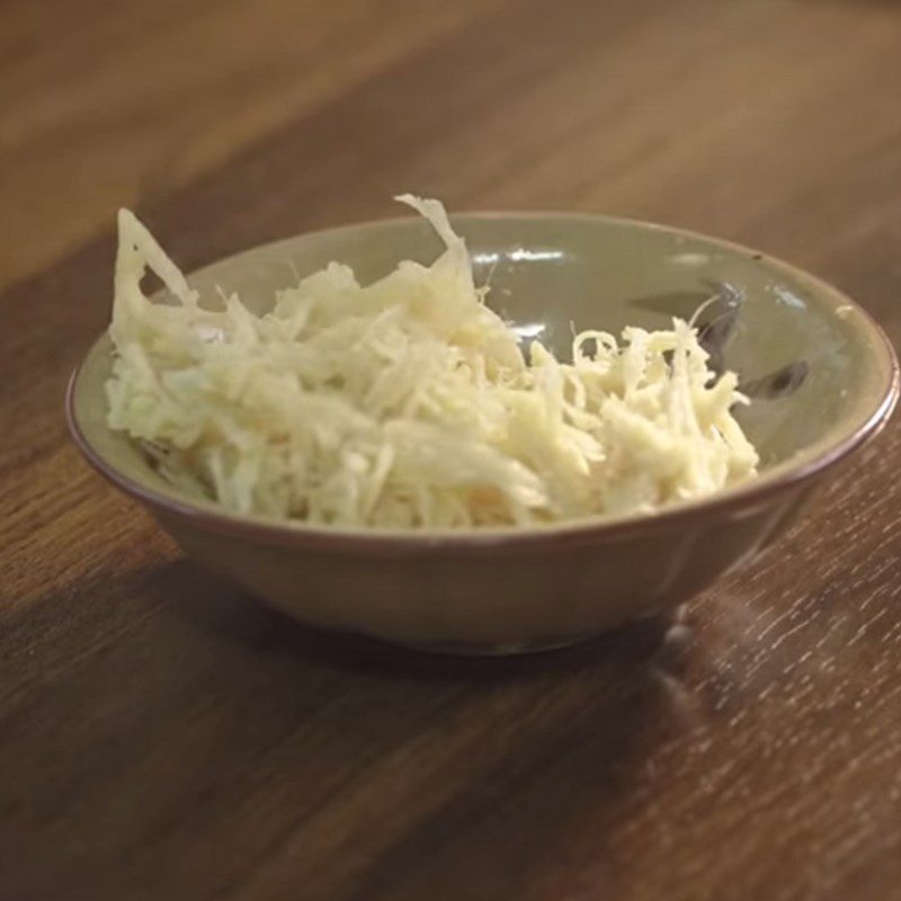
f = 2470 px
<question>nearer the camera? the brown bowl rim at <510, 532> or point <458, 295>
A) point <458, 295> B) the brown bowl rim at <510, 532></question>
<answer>B</answer>
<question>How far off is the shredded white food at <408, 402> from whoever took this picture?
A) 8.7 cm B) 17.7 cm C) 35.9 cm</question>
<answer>C</answer>
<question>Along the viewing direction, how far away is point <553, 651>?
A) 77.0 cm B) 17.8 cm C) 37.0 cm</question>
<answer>C</answer>
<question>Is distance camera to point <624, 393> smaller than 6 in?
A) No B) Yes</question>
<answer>A</answer>
